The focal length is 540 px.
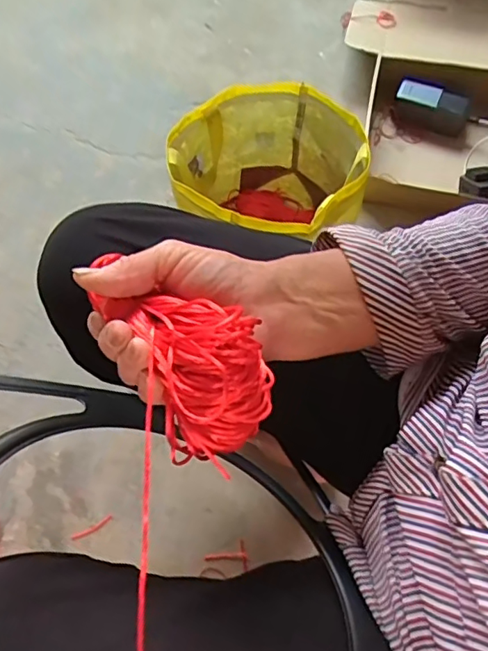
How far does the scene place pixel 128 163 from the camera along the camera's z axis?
98.8 centimetres

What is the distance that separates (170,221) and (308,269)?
0.482 feet

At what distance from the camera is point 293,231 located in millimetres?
629

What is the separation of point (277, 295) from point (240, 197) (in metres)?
0.577

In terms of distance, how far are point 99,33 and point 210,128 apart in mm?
543

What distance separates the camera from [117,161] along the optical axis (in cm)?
98.4

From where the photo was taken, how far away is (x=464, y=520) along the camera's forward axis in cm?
28.6

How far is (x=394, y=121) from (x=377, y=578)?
0.791 metres

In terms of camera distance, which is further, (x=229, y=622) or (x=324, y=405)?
(x=324, y=405)

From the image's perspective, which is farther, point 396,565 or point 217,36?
point 217,36

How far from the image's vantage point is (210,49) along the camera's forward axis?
106.9 centimetres

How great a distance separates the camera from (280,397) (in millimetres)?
487

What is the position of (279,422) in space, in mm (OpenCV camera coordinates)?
(33, 88, 493)

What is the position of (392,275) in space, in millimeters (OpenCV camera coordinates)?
(93, -31, 340)

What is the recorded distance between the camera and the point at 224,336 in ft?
0.912

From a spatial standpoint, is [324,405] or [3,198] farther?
[3,198]

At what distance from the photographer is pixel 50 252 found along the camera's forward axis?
454mm

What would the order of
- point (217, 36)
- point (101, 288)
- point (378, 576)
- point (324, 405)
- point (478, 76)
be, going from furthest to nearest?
point (217, 36), point (478, 76), point (324, 405), point (378, 576), point (101, 288)

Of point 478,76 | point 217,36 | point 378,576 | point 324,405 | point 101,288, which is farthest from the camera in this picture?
point 217,36

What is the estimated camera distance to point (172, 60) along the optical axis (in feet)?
3.361

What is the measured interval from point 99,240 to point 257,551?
49.4 centimetres

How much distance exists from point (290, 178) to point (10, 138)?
0.525 m

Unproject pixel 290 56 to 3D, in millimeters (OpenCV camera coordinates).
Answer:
(90, -518, 1044)
